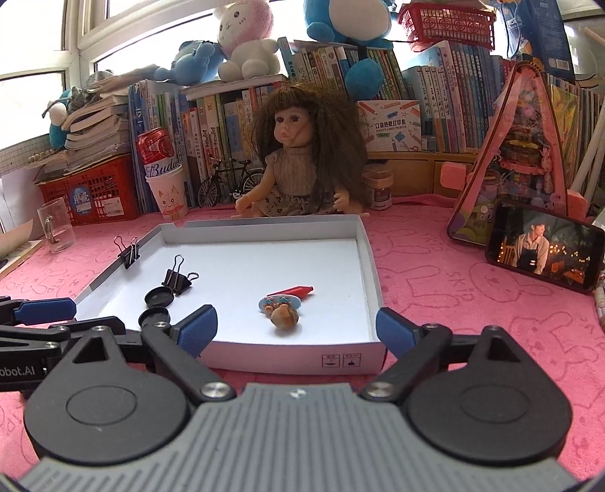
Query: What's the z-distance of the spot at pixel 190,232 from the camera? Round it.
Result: 40 centimeters
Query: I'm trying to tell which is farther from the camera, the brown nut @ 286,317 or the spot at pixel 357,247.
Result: the spot at pixel 357,247
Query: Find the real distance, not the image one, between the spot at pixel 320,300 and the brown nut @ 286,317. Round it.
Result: 5 centimeters
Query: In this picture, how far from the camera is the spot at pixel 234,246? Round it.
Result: 39 centimeters
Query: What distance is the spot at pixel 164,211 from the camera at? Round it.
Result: 52 centimeters
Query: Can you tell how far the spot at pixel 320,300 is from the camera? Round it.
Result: 27 centimeters
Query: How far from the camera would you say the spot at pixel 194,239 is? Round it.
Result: 40 centimeters
